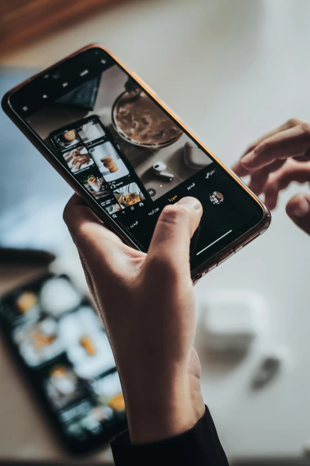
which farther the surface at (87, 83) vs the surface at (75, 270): surface at (75, 270)
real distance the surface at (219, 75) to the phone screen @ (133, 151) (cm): 16.0
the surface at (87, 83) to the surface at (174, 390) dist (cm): 18.3
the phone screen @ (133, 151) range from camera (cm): 36.2
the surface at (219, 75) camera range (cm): 48.9
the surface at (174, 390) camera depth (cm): 29.4
